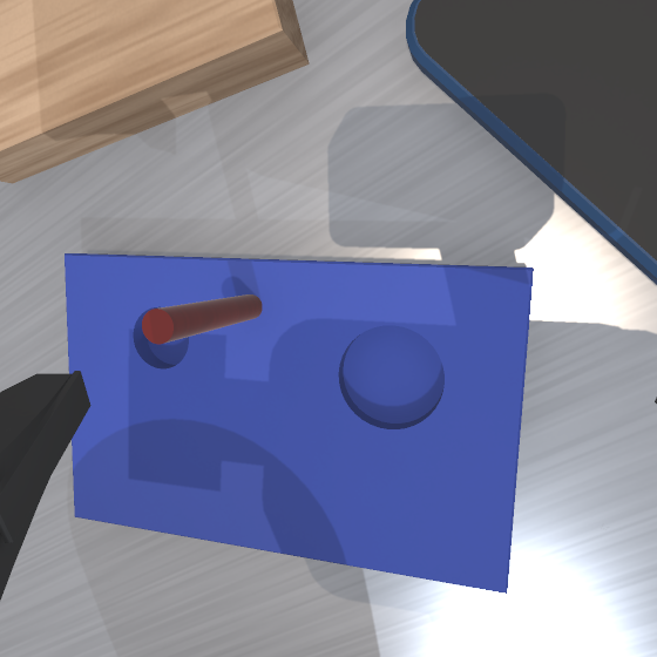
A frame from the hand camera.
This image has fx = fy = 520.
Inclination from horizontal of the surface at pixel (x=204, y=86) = 90°
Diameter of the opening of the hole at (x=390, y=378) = 1 in
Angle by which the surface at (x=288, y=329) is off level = 0°
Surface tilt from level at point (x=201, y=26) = 0°
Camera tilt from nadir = 16°
